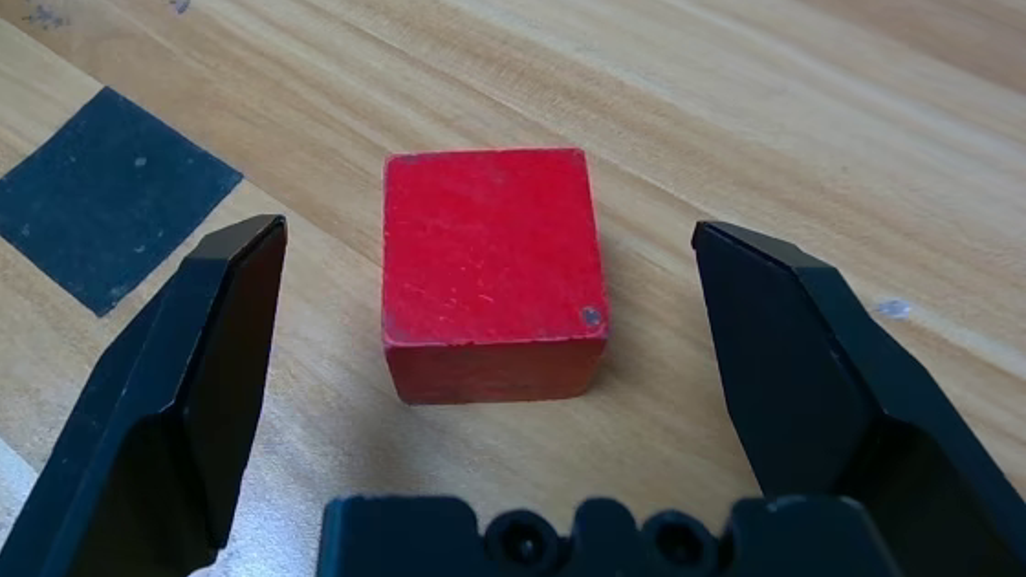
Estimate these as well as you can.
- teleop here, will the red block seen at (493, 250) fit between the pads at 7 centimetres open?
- Yes.
